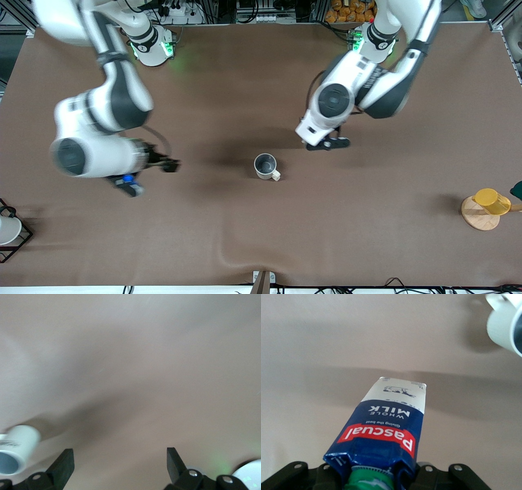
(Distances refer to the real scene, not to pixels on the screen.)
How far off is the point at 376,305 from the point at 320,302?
108 mm

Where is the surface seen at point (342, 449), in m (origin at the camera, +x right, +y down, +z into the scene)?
(-0.030, 0.035, 0.106)

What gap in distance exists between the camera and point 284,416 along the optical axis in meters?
0.461

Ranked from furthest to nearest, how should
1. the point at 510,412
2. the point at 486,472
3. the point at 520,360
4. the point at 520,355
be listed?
the point at 486,472, the point at 510,412, the point at 520,360, the point at 520,355

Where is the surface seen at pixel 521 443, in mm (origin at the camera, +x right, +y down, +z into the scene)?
(291, 115, 385)

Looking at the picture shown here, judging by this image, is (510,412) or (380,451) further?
(510,412)

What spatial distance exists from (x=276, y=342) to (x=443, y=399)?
38.0 cm

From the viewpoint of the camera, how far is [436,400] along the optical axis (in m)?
0.372

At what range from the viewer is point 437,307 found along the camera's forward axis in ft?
0.981

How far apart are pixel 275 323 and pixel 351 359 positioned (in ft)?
0.564

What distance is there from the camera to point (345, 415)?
428mm

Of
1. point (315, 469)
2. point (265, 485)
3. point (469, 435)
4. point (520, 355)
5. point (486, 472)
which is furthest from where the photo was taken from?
point (486, 472)

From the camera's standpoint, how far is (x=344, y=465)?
108mm

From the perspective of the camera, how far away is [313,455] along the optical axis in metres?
0.509

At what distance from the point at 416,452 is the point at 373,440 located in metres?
0.031

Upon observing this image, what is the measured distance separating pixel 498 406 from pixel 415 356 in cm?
20.1

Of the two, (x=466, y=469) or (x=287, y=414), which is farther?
(x=287, y=414)

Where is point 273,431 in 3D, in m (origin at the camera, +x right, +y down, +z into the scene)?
(-0.338, 0.113, 0.491)

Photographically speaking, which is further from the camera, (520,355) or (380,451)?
(520,355)

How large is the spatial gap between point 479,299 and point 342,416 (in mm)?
374

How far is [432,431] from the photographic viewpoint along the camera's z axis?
1.342 feet

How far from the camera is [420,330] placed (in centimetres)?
31.9

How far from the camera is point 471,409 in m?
0.370
